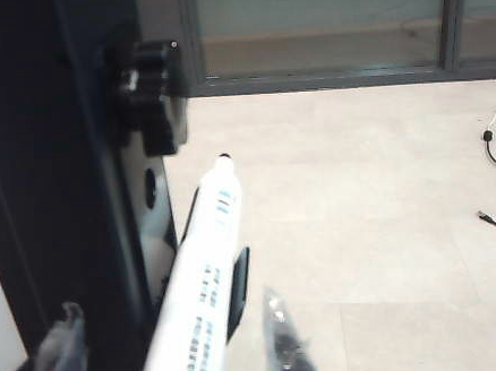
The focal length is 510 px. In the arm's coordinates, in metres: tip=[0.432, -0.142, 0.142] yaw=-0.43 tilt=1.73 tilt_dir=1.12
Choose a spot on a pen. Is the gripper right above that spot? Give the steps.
Pen: at (198, 293)
Spot straight below the gripper: (177, 342)
Gap right in the picture ≈ 0.003 m
Gap up in the picture ≈ 0.015 m
Picture right, in the arm's axes = (cos(yaw), sin(yaw)) = (cos(-0.43), sin(-0.43)) = (0.909, -0.417)
Picture up, in the arm's axes = (-sin(yaw), cos(yaw)) = (0.417, 0.909)
Move = gap right × picture right + gap up × picture up = 0.003 × (0.909, -0.417) + 0.015 × (0.417, 0.909) = (0.009, 0.012) m
Target = tip + move = (0.432, -0.142) + (0.009, 0.012) = (0.441, -0.130) m
Length of the move = √(0.009² + 0.012²) = 0.015 m
Lined up (within 0.02 m)? 0.015 < 0.02, so yes
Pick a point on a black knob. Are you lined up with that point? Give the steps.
Black knob: at (142, 72)
Spot straight below the gripper: (177, 342)
Gap right in the picture ≈ -0.001 m
Gap up in the picture ≈ 0.009 m
Picture right, in the arm's axes = (cos(yaw), sin(yaw)) = (cos(-0.43), sin(-0.43)) = (0.909, -0.417)
Picture up, in the arm's axes = (-sin(yaw), cos(yaw)) = (0.417, 0.909)
Move = gap right × picture right + gap up × picture up = -0.001 × (0.909, -0.417) + 0.009 × (0.417, 0.909) = (0.003, 0.009) m
Target = tip + move = (0.432, -0.142) + (0.003, 0.009) = (0.435, -0.133) m
Length of the move = √(0.003² + 0.009²) = 0.009 m
Lined up (within 0.02 m)? 0.009 < 0.02, so yes
